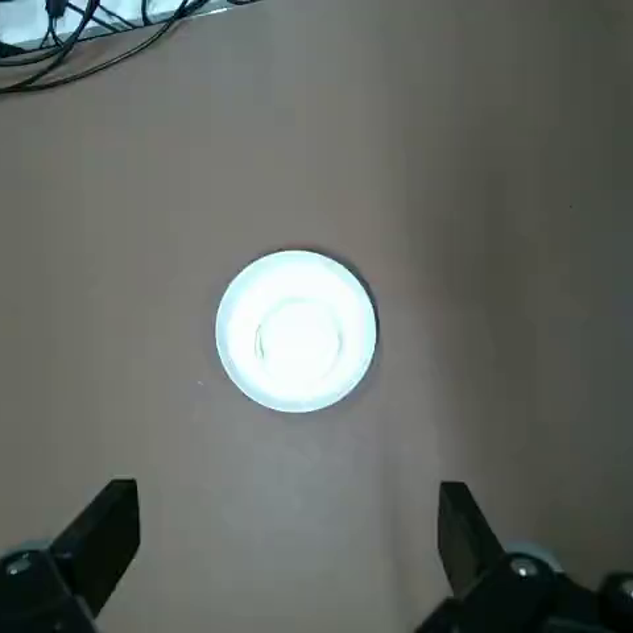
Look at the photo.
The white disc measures 18.6 cm across.
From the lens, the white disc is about 60.3 cm away.
